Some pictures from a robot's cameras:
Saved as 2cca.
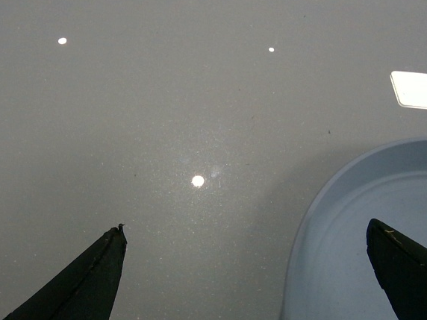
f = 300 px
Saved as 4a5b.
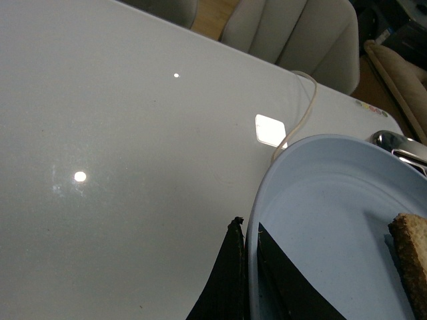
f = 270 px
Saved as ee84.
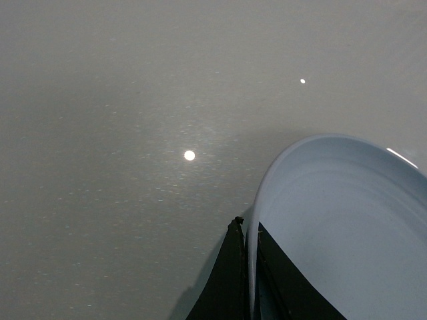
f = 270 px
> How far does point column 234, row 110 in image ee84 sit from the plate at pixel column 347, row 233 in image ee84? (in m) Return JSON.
{"result_m": 0.102}
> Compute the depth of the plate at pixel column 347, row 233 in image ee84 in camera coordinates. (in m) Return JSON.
{"result_m": 0.144}
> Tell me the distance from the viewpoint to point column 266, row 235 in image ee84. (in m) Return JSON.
{"result_m": 0.086}
